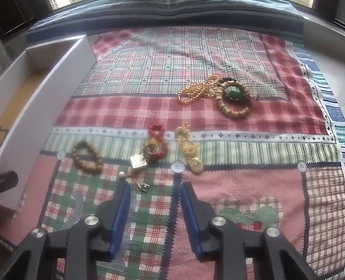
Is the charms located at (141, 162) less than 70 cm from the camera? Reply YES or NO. YES
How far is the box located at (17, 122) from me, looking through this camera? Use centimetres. It's 26.6 cm away.
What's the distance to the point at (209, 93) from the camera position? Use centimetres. The depth is 39.1 cm.
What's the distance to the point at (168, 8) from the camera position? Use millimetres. Its depth is about 503 mm.
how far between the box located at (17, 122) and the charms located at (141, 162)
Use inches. I get 10.5 in.
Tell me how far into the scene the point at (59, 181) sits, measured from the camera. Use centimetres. Somewhere near 30.4 cm.
